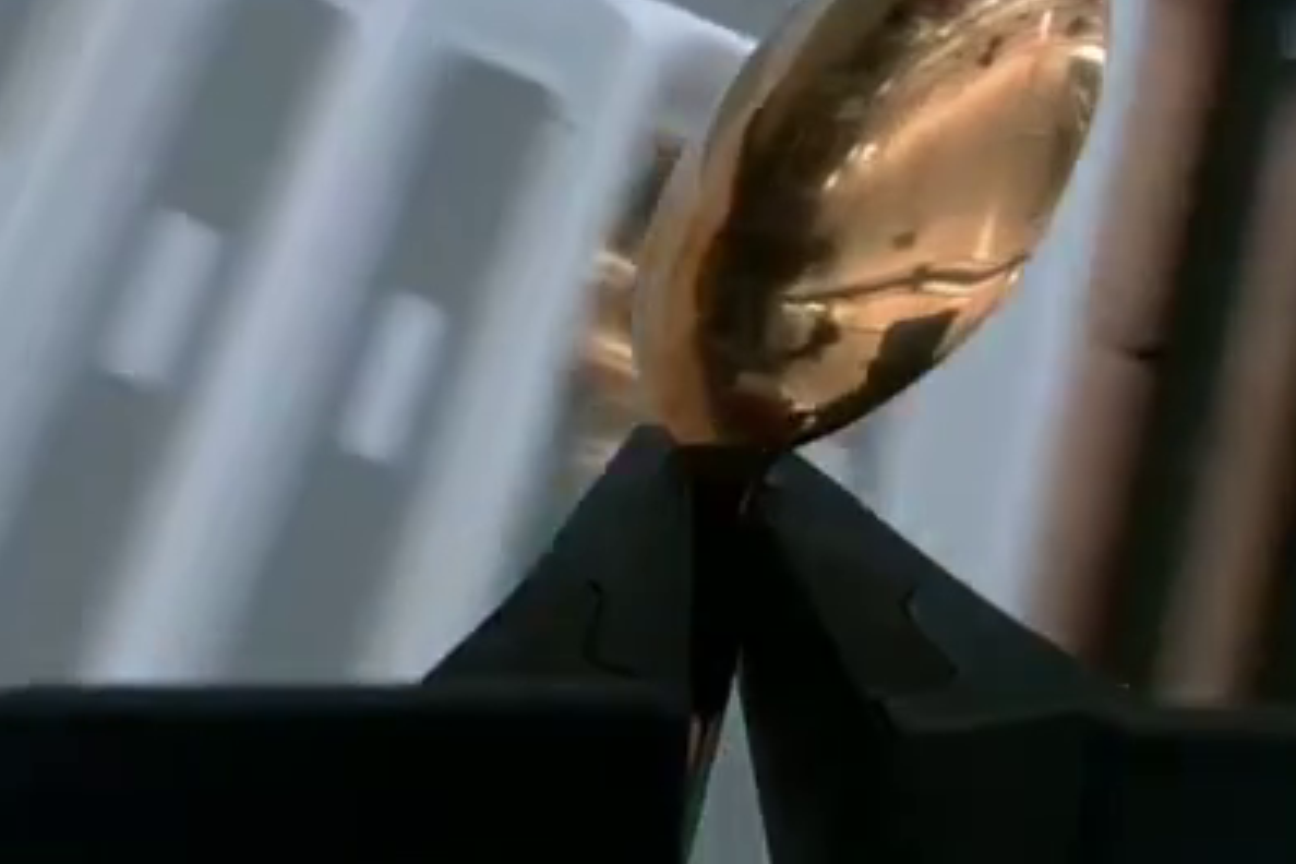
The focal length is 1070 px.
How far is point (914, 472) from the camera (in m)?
0.278
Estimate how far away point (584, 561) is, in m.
0.074
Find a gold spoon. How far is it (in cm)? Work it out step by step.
Location: (855, 207)
Edges: (741, 75), (1019, 266)
Size in pixels = √((1019 − 741)² + (266 − 75)²) = 337 px
Actual size ≈ 3.0 cm
Depth = focal length × actual size ÷ size in pixels = 1070 × 3.0 ÷ 337 = 9.5 cm
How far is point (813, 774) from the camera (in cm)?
7.2
